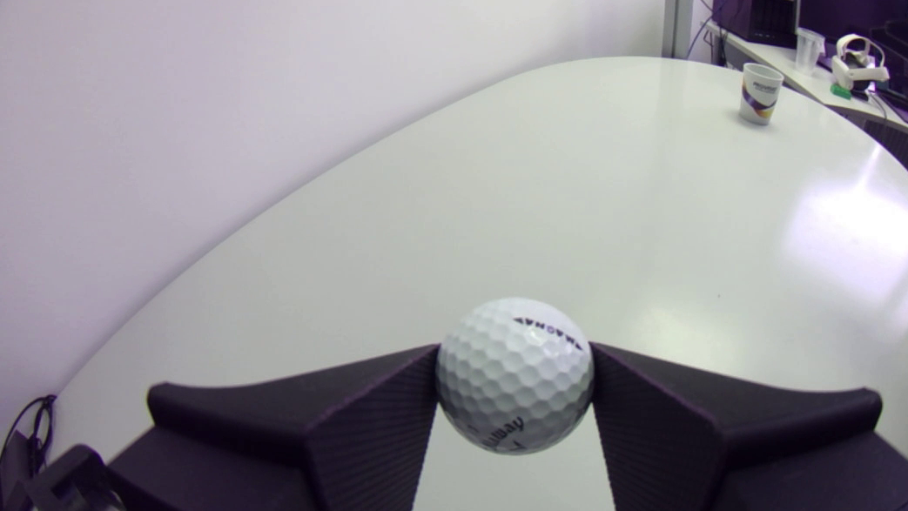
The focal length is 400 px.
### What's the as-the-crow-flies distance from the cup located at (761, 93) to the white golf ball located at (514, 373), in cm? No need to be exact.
71 centimeters.

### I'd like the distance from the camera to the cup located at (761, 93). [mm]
568 millimeters.

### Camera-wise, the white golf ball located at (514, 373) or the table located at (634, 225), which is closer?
The white golf ball.

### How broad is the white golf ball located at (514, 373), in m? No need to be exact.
0.05 meters.

